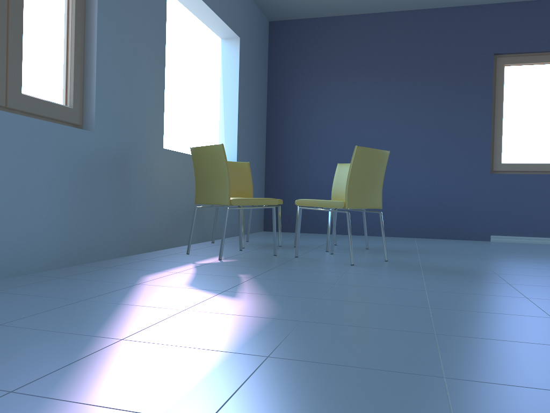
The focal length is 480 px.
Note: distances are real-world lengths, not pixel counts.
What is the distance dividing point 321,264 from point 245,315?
1.33 meters

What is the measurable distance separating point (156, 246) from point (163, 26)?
59.3 inches

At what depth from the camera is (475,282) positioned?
7.47ft

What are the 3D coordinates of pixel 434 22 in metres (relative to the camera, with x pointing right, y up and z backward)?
(1.73, 2.00, -5.17)

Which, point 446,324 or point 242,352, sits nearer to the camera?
point 242,352

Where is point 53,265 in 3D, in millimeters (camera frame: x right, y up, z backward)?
(-1080, -290, -2327)

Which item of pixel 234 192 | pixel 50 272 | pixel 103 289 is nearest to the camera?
pixel 103 289

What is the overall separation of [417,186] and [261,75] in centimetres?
215

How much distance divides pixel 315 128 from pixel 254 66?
3.20 feet

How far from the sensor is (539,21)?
4.89m

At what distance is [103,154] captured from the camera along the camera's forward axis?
2677 millimetres

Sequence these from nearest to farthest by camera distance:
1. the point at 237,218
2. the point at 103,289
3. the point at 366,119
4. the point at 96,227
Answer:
1. the point at 103,289
2. the point at 96,227
3. the point at 237,218
4. the point at 366,119

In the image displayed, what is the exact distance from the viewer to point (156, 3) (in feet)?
10.4

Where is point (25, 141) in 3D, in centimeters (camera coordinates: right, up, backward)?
(-112, 29, -213)

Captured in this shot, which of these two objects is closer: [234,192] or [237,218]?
[234,192]

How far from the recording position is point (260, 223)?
5564 mm

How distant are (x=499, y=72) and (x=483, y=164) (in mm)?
990

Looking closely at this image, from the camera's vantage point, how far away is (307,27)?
5.54 m

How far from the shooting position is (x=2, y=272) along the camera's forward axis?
203cm

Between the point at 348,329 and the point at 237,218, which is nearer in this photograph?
the point at 348,329

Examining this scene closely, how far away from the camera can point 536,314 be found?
1.62 metres

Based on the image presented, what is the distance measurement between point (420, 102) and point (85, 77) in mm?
3722

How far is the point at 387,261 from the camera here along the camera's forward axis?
302 cm
